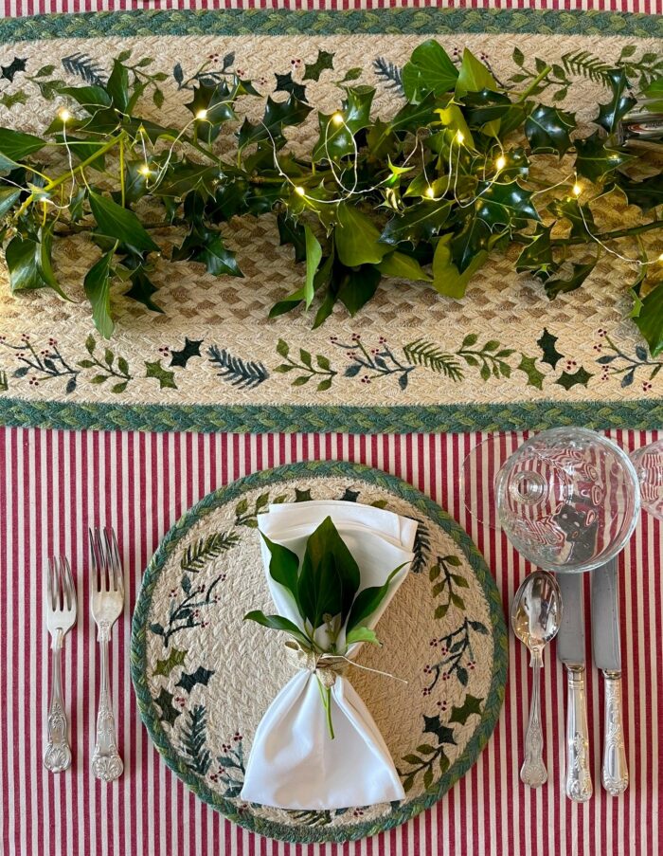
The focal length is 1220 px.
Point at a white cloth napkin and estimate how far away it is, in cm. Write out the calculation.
Position in the image: (298, 705)
Edges: (313, 808), (347, 503)
Size in pixels = √((347 − 313)² + (808 − 503)²) = 307 px
True size ≈ 25.4 cm
Depth = focal length × true size / size in pixels = 1220 × 25.4 / 307 = 100.9 cm
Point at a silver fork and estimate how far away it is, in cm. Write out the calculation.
Position in the image: (104, 627)
Edges: (106, 528), (106, 780)
Size in pixels = 780 − 528 = 252 px
True size ≈ 21.6 cm
Depth = focal length × true size / size in pixels = 1220 × 21.6 / 252 = 104.6 cm
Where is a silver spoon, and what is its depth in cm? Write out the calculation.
Position in the image: (536, 637)
Edges: (532, 787), (538, 571)
Size in pixels = √((538 − 532)² + (787 − 571)²) = 216 px
True size ≈ 18.5 cm
Depth = focal length × true size / size in pixels = 1220 × 18.5 / 216 = 104.5 cm
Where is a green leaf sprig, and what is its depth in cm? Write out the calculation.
Position in the image: (324, 600)
Edges: (313, 532), (331, 738)
Size in pixels = √((331 − 313)² + (738 − 532)²) = 207 px
True size ≈ 16.9 cm
Depth = focal length × true size / size in pixels = 1220 × 16.9 / 207 = 99.6 cm
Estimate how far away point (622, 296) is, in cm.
107.8
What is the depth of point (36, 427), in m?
1.069
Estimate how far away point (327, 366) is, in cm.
106.9
